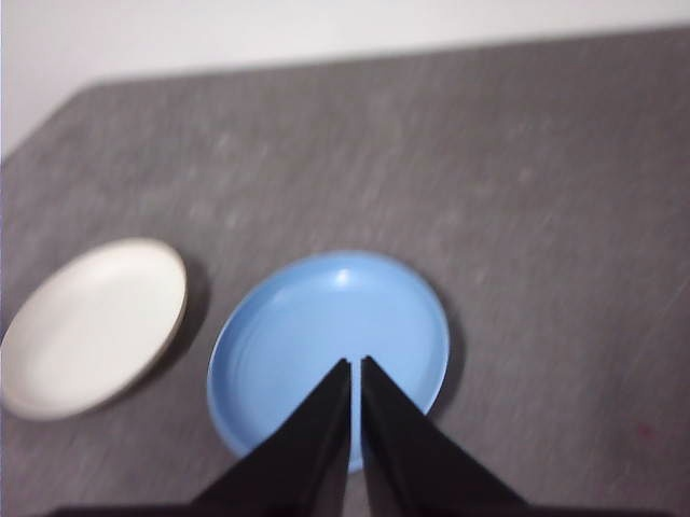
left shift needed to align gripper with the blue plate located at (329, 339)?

yes

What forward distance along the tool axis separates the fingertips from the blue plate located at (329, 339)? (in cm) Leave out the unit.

26.3

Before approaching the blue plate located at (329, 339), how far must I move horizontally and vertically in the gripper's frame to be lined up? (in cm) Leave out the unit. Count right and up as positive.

[-2.1, -14.8]

